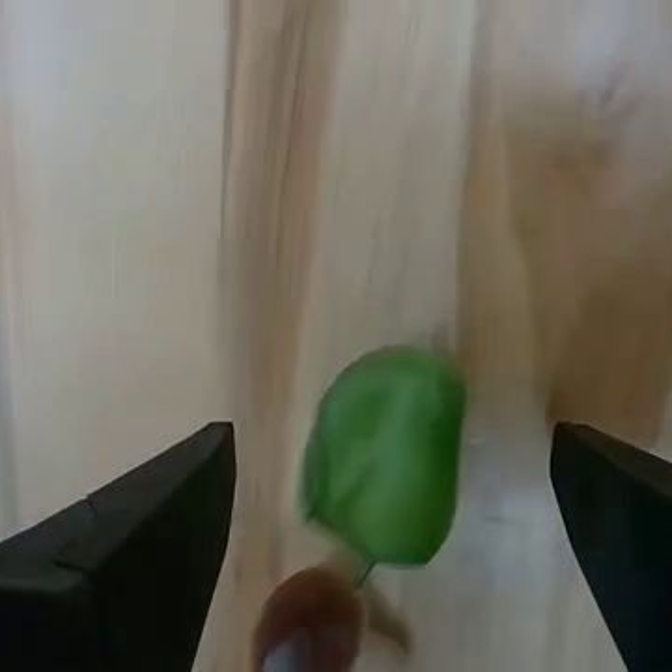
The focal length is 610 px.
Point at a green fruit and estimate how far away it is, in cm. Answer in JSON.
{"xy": [383, 445], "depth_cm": 10.0}
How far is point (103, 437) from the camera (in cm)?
13.9
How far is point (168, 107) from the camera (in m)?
0.116
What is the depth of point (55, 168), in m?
0.124
